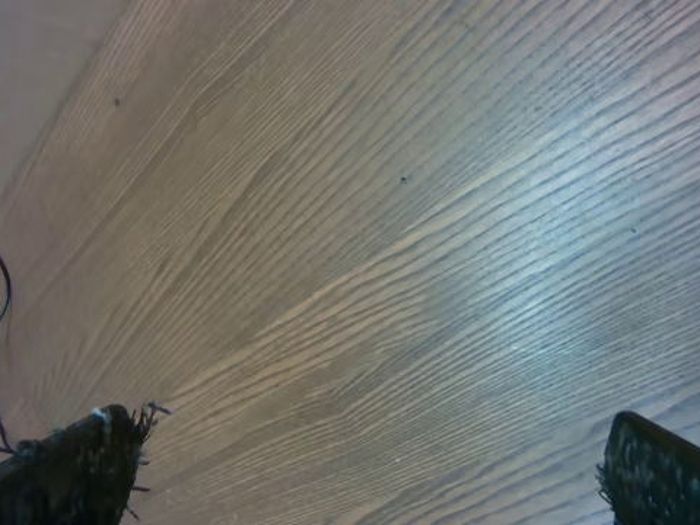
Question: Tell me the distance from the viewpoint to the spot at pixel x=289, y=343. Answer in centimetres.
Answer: 40.1

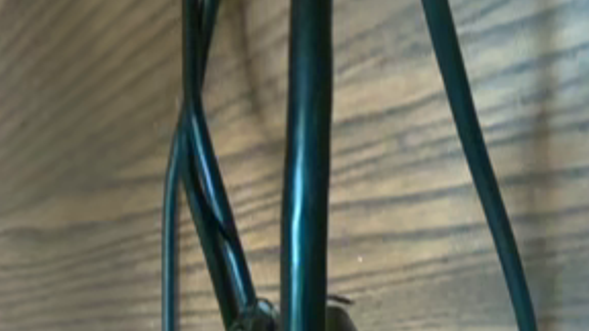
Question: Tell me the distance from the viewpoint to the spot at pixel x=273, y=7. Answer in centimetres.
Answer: 18.3

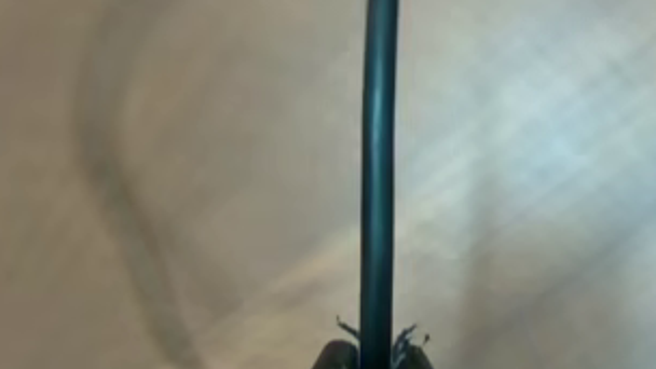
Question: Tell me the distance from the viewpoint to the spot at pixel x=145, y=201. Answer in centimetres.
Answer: 36.2

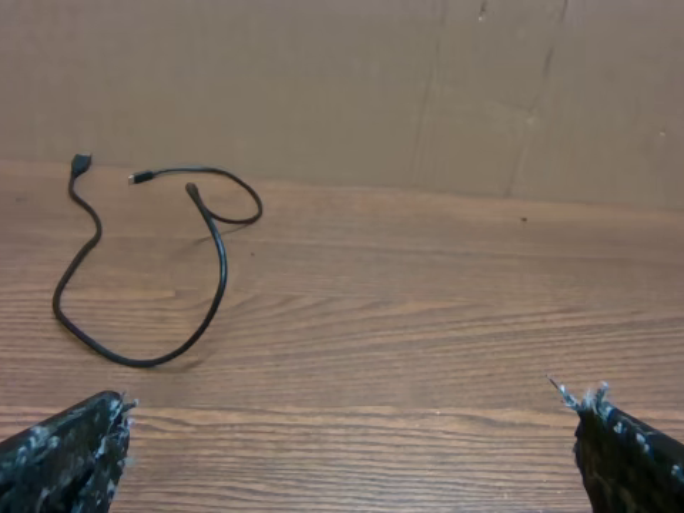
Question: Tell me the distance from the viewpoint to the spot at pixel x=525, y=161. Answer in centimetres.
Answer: 62.9

